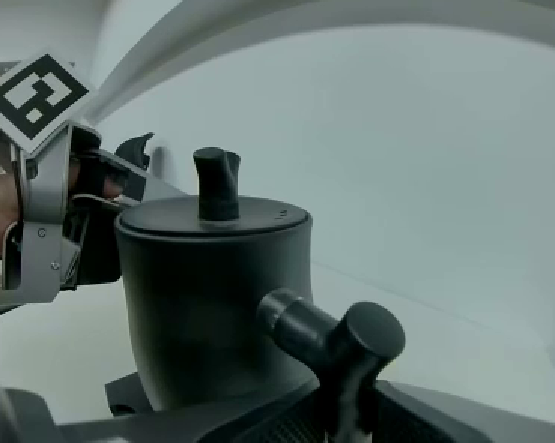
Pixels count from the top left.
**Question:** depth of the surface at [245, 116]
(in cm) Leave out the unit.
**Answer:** 66.7

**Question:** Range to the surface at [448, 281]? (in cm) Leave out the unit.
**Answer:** 33.5

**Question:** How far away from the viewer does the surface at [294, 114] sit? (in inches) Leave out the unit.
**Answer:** 21.7

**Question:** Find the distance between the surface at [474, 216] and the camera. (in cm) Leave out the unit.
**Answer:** 30.0

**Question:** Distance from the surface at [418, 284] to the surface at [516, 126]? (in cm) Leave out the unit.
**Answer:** 34.9

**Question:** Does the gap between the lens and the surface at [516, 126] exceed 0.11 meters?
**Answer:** yep

